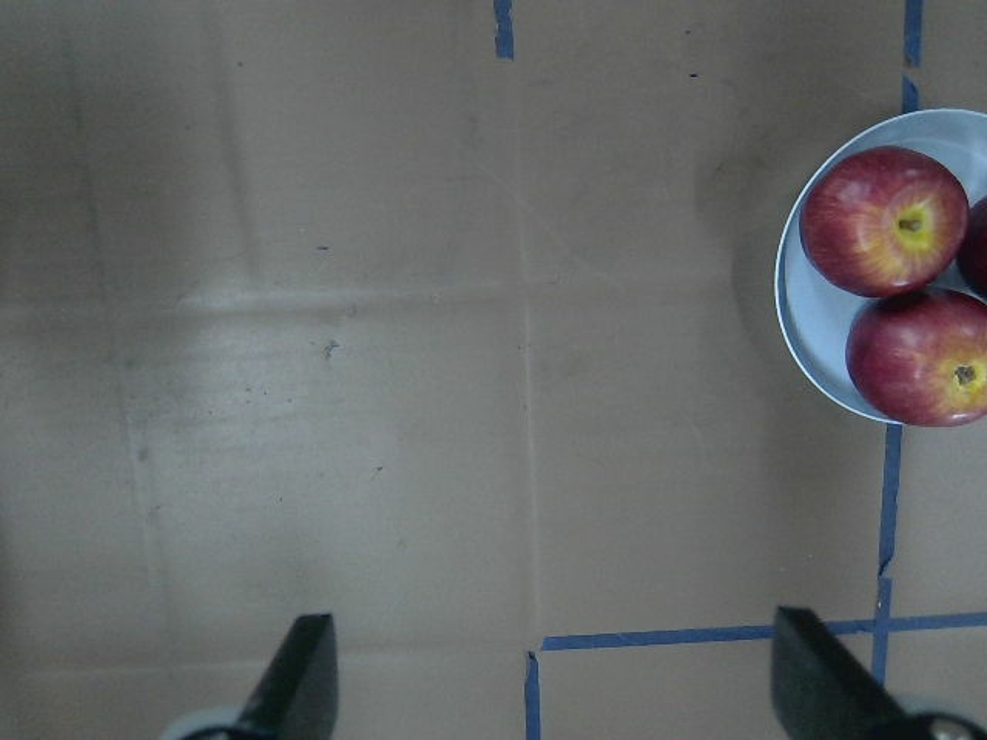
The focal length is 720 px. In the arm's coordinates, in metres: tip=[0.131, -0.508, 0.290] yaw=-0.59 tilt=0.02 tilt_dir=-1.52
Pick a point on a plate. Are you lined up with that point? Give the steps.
Plate: at (818, 312)
Where the gripper would land: (513, 407)
Offset right in the picture ≈ 0.185 m
Offset up in the picture ≈ 0.055 m
Picture right, in the arm's axes = (cos(yaw), sin(yaw)) = (cos(-0.59), sin(-0.59)) = (0.831, -0.556)
Picture up, in the arm's axes = (-sin(yaw), cos(yaw)) = (0.556, 0.831)
Move = offset right * picture right + offset up * picture up = 0.185 * (0.831, -0.556) + 0.055 * (0.556, 0.831) = (0.184, -0.057) m
Goal = tip + move = (0.131, -0.508) + (0.184, -0.057) = (0.315, -0.565) m
Distance to move = sqrt(0.184^2 + (-0.057)^2) = 0.193 m
Lined up (within 0.02 m)? 0.193 >= 0.02, so no
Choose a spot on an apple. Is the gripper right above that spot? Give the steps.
Apple: at (882, 224)
Where the gripper would land: (513, 407)
Offset right in the picture ≈ 0.187 m
Offset up in the picture ≈ 0.102 m
Picture right, in the arm's axes = (cos(yaw), sin(yaw)) = (cos(-0.59), sin(-0.59)) = (0.831, -0.556)
Picture up, in the arm's axes = (-sin(yaw), cos(yaw)) = (0.556, 0.831)
Move = offset right * picture right + offset up * picture up = 0.187 * (0.831, -0.556) + 0.102 * (0.556, 0.831) = (0.212, -0.019) m
Goal = tip + move = (0.131, -0.508) + (0.212, -0.019) = (0.343, -0.527) m
Distance to move = sqrt(0.212^2 + (-0.019)^2) = 0.213 m
Lined up (within 0.02 m)? 0.213 >= 0.02, so no
